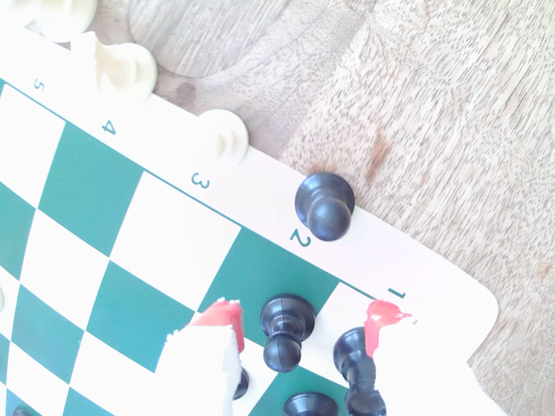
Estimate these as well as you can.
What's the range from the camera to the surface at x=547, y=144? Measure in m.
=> 0.140 meters from the camera.
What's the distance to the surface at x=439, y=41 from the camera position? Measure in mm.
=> About 135 millimeters from the camera.
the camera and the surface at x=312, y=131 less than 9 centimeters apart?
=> Nope
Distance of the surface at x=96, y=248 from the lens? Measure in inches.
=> 6.4 inches, roughly.
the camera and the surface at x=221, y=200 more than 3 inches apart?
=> Yep
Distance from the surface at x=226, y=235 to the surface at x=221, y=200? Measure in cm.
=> They're about 1.2 centimeters apart.
